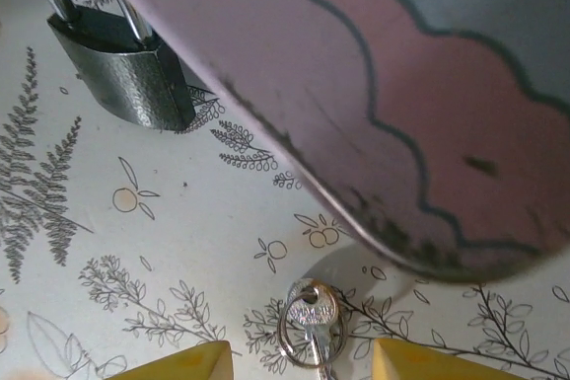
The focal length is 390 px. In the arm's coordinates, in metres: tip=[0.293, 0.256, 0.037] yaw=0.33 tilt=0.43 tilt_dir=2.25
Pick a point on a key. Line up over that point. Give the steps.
Key: at (315, 333)
Going straight down, the gripper lands at: (313, 327)
Error right in the picture ≈ 0.000 m
Error up in the picture ≈ -0.002 m
Picture right, in the arm's axes = (cos(yaw), sin(yaw)) = (cos(0.33), sin(0.33)) = (0.946, 0.324)
Picture up, in the arm's axes = (-sin(yaw), cos(yaw)) = (-0.324, 0.946)
Move = error right · picture right + error up · picture up = 0.000 · (0.946, 0.324) + (-0.002) · (-0.324, 0.946) = (0.001, -0.002) m
Target = tip + move = (0.293, 0.256) + (0.001, -0.002) = (0.294, 0.254) m
Length of the move = √(0.001² + (-0.002)²) = 0.002 m
Lined up already (within 0.02 m)? 0.002 < 0.02, so yes
